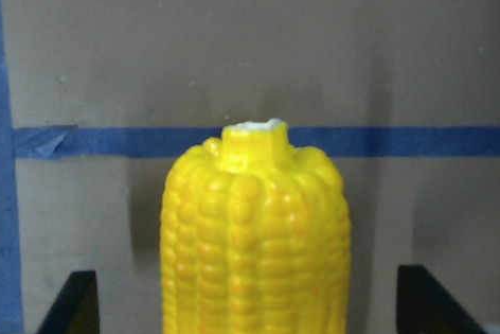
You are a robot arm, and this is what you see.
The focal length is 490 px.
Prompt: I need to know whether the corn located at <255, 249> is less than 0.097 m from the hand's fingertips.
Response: yep

